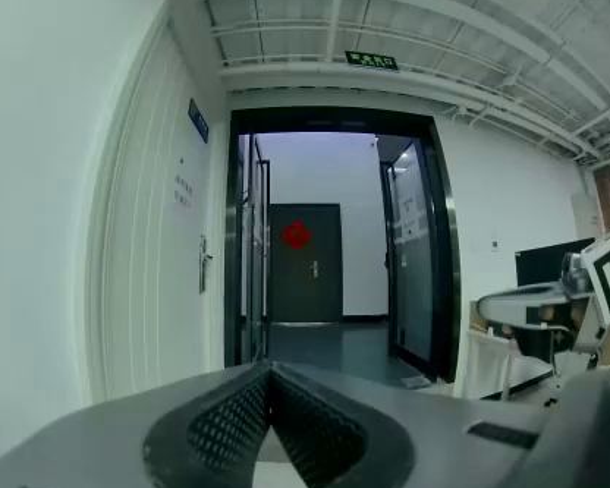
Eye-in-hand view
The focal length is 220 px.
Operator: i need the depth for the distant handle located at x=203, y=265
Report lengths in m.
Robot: ~1.151 m
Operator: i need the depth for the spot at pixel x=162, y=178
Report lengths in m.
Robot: ~0.711 m
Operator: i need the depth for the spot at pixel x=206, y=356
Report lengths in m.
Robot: ~1.106 m
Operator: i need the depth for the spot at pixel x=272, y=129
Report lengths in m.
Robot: ~1.959 m
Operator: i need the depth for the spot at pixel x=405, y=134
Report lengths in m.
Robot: ~2.057 m
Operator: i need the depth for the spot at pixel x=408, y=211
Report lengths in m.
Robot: ~2.213 m
